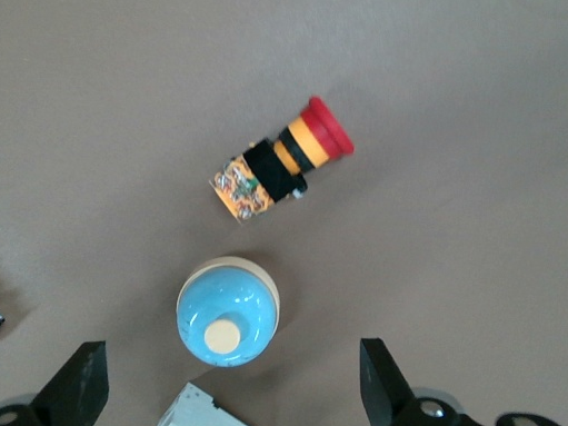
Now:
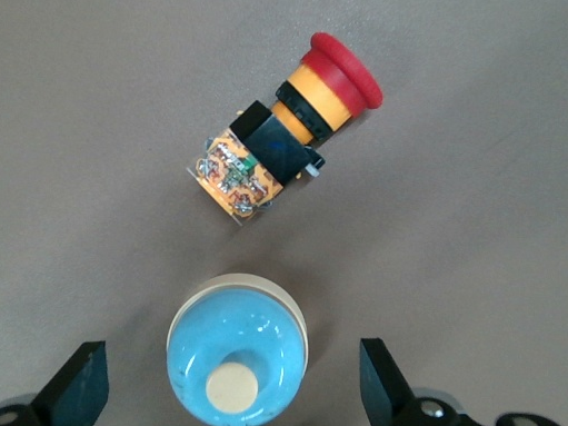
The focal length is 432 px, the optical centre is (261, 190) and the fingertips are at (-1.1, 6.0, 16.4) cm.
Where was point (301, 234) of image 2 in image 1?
[285, 234]
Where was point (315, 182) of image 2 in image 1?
[298, 201]
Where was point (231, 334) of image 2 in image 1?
[225, 300]
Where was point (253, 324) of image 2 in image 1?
[242, 295]
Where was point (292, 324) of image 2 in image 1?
[269, 298]
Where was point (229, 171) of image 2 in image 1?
[238, 187]
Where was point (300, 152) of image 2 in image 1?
[290, 181]
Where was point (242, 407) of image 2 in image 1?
[227, 351]
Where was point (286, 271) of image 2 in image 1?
[270, 260]
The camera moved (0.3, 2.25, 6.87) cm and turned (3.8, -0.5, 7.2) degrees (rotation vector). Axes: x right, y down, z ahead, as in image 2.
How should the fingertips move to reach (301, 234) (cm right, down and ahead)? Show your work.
Match in image 1: (285, 234)
Lens distortion: small
Corrected for the turn = (285, 234) rotated by (-3.8, 0.5, -7.2) degrees = (296, 260)
Disparity in y = 260 - 234 = 26 px
Pixels from centre = 260 - 190 = 70 px
Depth = (focal length · move down - pixels from centre · move ahead) / disparity = (432 · 2.25 - 70 · 6.87) / 26 = (972 - 480.9) / 26 = 491.1 / 26 = 18.9 cm
Right of the camera = (x - centre x) · depth / focal length = (301 - 261) · 18.9 / 432 = 1.8 cm
Down from the camera = (y - centre y) · depth / focal length = (234 - 190) · 18.9 / 432 = 1.9 cm
Offset = (right, down, depth) - fingertips = (1.8, 1.9, 18.9) - (-1.1, 6.0, 16.4) = (2.9, -4.1, 2.5) cm
Between the fingers? no
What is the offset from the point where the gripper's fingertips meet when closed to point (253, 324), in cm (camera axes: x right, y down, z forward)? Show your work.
Match in image 1: (242, 295)
Lens distortion: small
Corrected for the turn = (242, 295) rotated by (-3.8, 0.5, -7.2) degrees = (261, 327)
Disparity in x = 261 - 253 = 8 px, too small to triangulate
Depth ≈ 17.4 cm
Right of the camera = (x - centre x) · depth / focal length = (253 - 261) · 17.4 / 432 = -0.3 cm
Down from the camera = (y - centre y) · depth / focal length = (324 - 190) · 17.4 / 432 = 5.4 cm
Offset = (right, down, depth) - fingertips = (-0.3, 5.4, 17.4) - (-1.1, 6.0, 16.4) = (0.8, -0.6, 1.0) cm
Between the fingers? maybe
